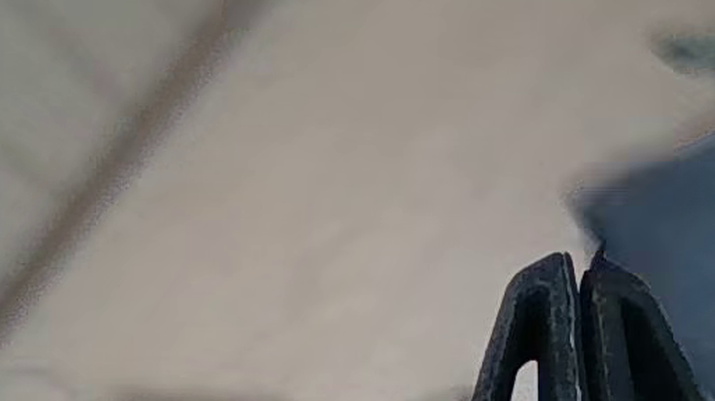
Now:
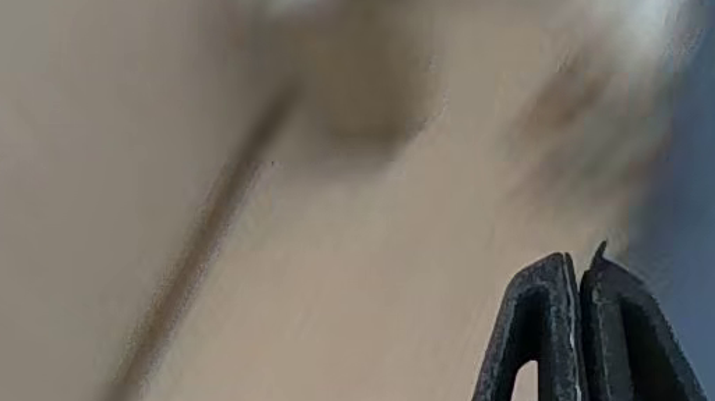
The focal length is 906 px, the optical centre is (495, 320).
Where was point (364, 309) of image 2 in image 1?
[485, 3]
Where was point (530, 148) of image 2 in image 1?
out of view
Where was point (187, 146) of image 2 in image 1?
out of view
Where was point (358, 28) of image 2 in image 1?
out of view
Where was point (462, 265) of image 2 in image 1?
out of view
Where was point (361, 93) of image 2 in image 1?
out of view
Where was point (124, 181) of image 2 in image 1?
out of view
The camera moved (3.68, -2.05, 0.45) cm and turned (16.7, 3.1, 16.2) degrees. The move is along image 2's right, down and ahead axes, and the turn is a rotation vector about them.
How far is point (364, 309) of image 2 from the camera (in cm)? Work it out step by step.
In image 1: (485, 3)
Lens distortion: small
With the camera's turn undone = (485, 3) rotated by (-16.7, -3.1, -16.2) degrees = (390, 296)
Parallax in x = 390 - 364 = 26 px
Pixels from centre = 390 - 495 = -105 px
Depth = (focal length * move right - pixels from centre * move ahead) / parallax = (906 * 3.68 - (-105) * 0.45) / 26 = (3334.08 - (-47.25)) / 26 = 3381.33 / 26 = 130.1 cm
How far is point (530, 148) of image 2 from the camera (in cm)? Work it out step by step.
In image 1: out of view, so can't triangulate
Estimated depth: about 136.8 cm
